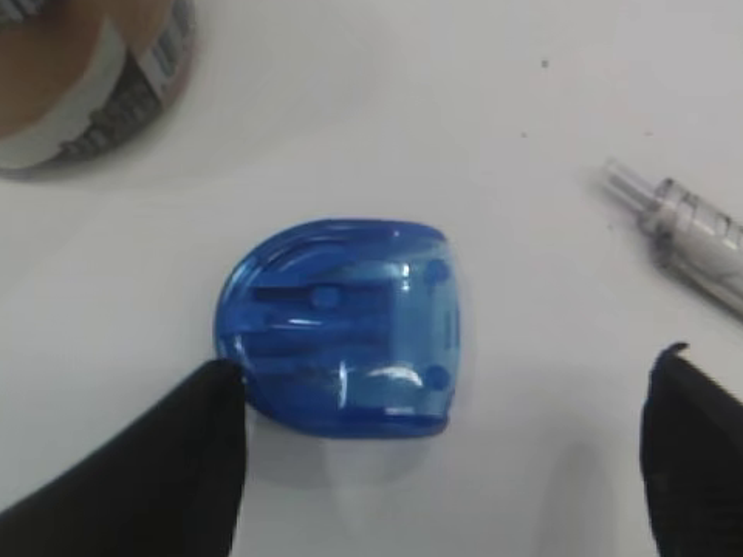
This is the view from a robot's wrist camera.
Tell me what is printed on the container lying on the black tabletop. The tabletop is white, not black.
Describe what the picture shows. A translucent blue, rounded plastic object lies on a white surface between two black gripper fingers, with a brown labelled container at the upper left and a clear, narrow-tipped, syringe-like item at the right.
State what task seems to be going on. The gripper seems to be positioned to pick up the translucent blue object.
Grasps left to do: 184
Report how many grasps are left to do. 184 grasps
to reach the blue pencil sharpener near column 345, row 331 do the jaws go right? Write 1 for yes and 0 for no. 0
